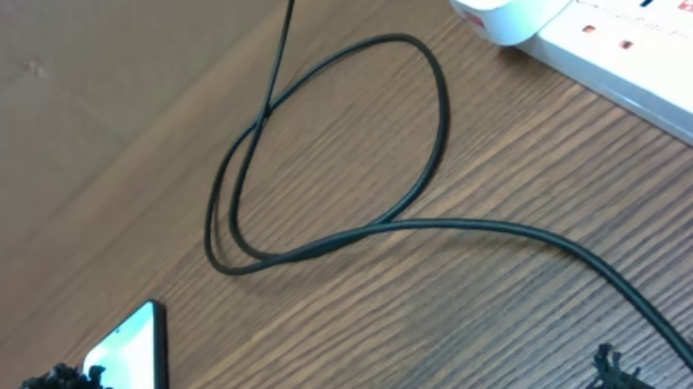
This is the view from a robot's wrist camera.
Measured from the camera, the spot at [24, 38] is 51 cm away.
The spot at [250, 95] is at a depth of 47 cm.
From where the picture was taken, the spot at [679, 158] is about 20 cm away.
The real-world distance between the spot at [24, 38] and the spot at [250, 95] is approximately 24 cm.
Going straight from the spot at [227, 21] to the spot at [543, 193] covers 44 cm.
In the real scene, the spot at [679, 158] and the spot at [494, 59] are separated by 13 cm, point to point.
